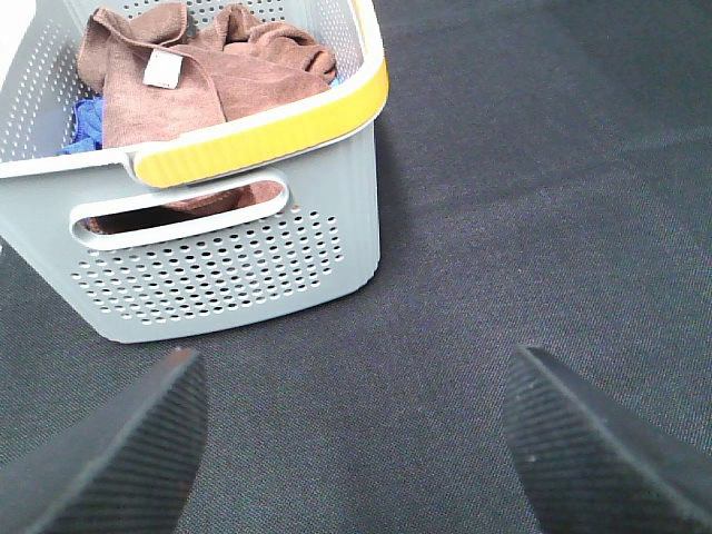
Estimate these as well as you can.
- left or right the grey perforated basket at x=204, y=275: Left.
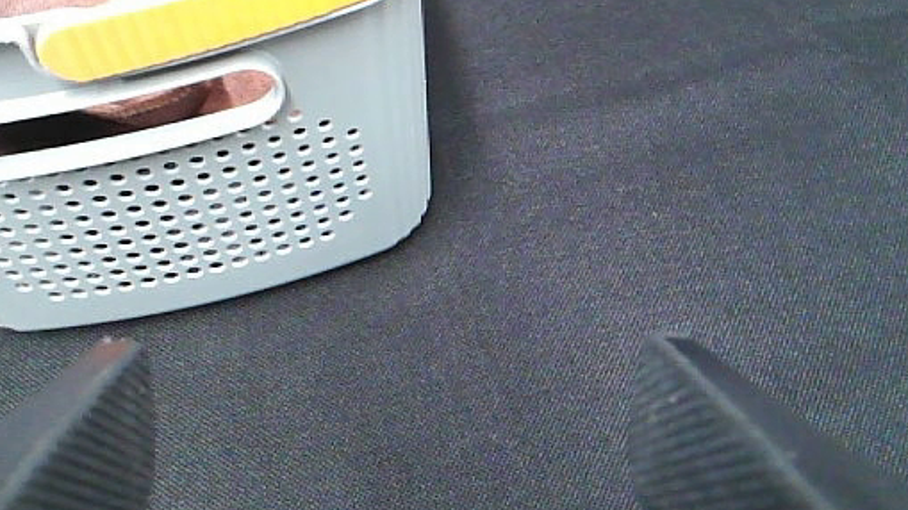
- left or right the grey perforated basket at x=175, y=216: Left.
